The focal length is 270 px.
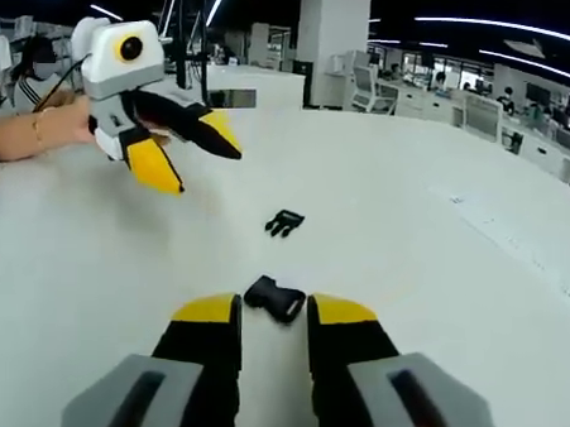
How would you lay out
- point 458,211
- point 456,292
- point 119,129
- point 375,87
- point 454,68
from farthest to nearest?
point 454,68
point 375,87
point 458,211
point 119,129
point 456,292

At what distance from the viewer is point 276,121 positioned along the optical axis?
19.52 inches

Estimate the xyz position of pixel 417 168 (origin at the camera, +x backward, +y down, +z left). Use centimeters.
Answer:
(-34.6, -6.0, -19.1)

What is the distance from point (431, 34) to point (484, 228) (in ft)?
19.898

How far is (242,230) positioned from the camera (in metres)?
0.196

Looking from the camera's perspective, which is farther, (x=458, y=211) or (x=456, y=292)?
(x=458, y=211)

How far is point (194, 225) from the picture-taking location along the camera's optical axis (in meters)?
0.194

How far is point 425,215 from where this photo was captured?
9.29 inches

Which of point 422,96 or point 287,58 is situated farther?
point 287,58

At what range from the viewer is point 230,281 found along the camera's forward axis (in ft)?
0.499

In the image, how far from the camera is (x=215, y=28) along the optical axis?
460.3 cm

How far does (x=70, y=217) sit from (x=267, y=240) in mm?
172

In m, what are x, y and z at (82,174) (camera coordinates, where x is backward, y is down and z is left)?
(-0.239, -0.036, 0.231)

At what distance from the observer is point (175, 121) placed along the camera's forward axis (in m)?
0.212

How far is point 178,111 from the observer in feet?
0.670

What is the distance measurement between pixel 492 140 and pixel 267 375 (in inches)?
92.97

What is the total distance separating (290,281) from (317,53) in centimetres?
496.8

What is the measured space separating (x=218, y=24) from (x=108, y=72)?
236.11 inches

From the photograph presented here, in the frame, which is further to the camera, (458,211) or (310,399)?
(458,211)

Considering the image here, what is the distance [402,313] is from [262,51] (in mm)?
6051

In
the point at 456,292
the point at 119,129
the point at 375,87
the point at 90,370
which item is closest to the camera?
the point at 90,370

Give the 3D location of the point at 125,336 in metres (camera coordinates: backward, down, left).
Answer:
(-0.106, 0.065, 0.078)

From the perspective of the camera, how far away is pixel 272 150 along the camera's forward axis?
0.350m
